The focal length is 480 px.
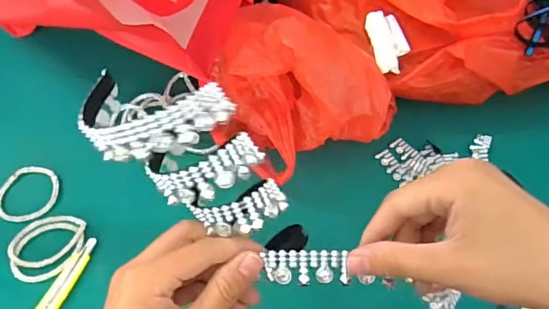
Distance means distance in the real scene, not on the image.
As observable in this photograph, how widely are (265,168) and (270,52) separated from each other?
0.473 ft

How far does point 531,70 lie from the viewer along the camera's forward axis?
582mm

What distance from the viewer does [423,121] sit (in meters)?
0.612

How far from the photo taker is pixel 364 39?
0.581m

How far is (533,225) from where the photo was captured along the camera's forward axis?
227 mm

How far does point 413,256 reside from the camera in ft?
0.803

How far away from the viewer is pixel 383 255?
0.253 metres

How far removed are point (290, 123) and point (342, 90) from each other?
0.264ft

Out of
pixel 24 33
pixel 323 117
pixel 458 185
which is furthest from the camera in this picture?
pixel 24 33

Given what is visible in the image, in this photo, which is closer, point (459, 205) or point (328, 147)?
point (459, 205)

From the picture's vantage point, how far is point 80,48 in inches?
25.60

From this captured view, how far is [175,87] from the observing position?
2.058ft

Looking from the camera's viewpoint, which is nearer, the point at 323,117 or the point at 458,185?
the point at 458,185

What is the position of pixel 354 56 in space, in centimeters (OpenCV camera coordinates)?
(9.1, -11.1, 53.7)

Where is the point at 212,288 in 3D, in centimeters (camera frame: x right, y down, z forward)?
(-3.3, 7.2, 25.7)

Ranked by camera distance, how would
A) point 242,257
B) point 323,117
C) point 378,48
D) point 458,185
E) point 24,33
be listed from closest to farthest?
point 458,185 < point 242,257 < point 323,117 < point 378,48 < point 24,33

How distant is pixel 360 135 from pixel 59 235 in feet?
1.188

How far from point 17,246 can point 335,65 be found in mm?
403

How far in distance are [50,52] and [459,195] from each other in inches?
23.59

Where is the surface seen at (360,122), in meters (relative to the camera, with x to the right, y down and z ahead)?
(0.094, -0.035, 0.520)

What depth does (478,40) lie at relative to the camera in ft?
1.736

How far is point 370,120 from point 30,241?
40.2 centimetres

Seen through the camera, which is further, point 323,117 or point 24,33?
point 24,33
